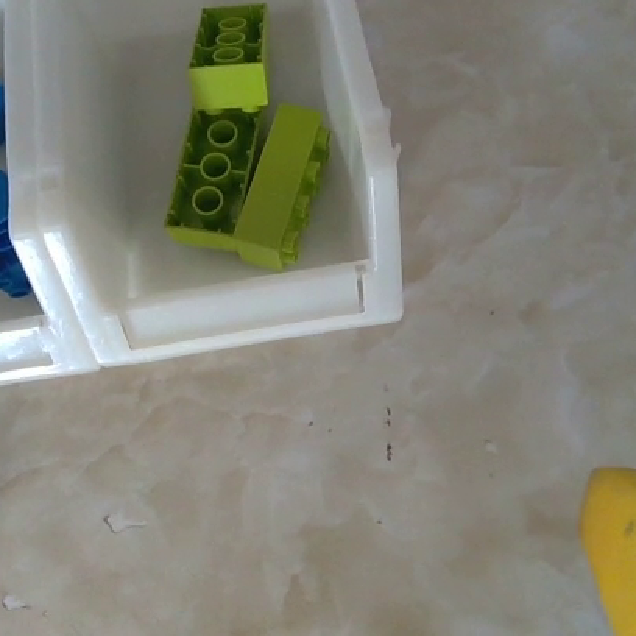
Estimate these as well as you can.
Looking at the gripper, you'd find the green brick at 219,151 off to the left in this shot.
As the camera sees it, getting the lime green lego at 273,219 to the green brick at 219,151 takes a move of 2.4 cm left, 3.2 cm up and 2.4 cm forward.
